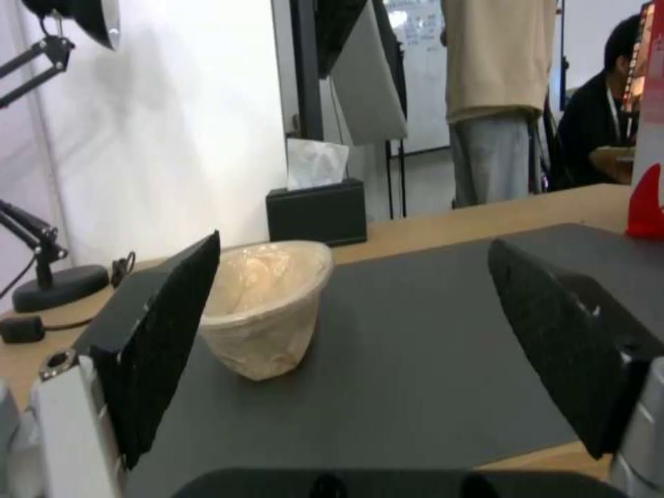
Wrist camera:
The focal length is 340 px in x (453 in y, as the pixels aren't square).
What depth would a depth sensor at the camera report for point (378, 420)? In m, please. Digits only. 0.267
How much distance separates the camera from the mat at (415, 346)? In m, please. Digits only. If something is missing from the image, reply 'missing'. 0.346
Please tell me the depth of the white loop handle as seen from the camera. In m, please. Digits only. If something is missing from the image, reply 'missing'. missing
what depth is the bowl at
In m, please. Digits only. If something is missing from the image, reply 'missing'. 0.253
